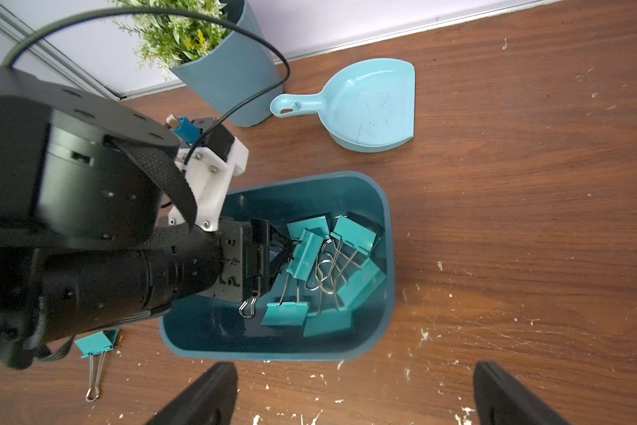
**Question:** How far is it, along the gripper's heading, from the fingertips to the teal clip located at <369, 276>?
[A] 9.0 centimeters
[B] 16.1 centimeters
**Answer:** B

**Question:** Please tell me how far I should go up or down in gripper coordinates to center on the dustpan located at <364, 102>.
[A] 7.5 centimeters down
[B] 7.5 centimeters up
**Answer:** B

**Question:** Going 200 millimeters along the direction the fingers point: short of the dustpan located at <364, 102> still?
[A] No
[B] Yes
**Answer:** B

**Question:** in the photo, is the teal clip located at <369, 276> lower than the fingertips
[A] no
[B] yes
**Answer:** A

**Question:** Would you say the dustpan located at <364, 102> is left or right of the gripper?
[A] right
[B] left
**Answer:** A

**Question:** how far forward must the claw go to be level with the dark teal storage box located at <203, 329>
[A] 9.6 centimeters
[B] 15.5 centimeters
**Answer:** B

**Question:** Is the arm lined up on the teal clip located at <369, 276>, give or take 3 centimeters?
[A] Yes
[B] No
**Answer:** B

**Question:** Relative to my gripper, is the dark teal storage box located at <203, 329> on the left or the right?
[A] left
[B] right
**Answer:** A

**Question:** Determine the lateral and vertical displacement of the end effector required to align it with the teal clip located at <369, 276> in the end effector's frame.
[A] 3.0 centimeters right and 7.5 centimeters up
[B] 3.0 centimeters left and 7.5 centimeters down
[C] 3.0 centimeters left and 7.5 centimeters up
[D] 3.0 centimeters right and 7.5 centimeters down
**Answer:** D

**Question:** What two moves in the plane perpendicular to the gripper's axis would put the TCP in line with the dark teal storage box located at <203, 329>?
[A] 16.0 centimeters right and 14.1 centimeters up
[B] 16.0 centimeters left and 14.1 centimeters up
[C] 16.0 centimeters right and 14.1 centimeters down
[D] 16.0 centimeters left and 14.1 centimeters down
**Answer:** D

